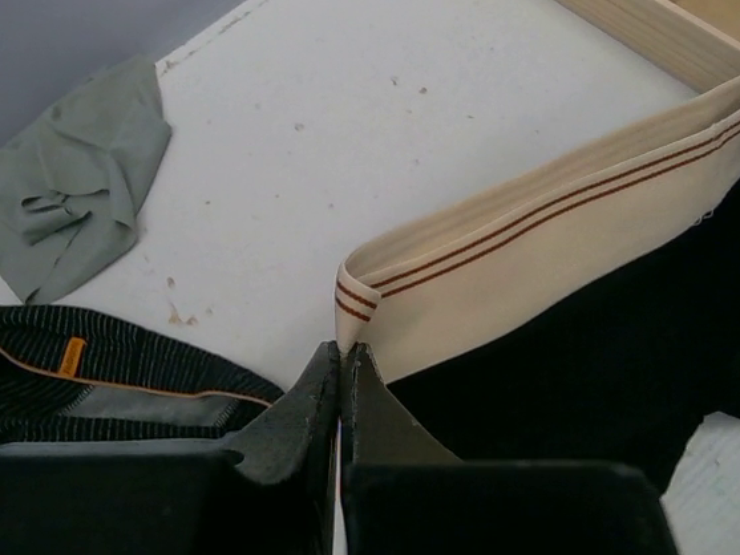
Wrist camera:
The estimated depth of the spot at pixel [706, 53] from the camera is 0.371 m.
The estimated depth of the spot at pixel [207, 393] from the camera is 0.341 m.
The estimated depth of the spot at pixel [118, 410] from the camera is 0.350 m.
The estimated depth of the spot at pixel [579, 413] from the camera is 0.312 m.
The estimated depth of the spot at pixel [550, 129] from the camera is 0.398 m.
The estimated depth of the spot at pixel [484, 126] from the camera is 0.406 m.
The camera sees the spot at pixel [25, 316] at a depth of 0.371 m.
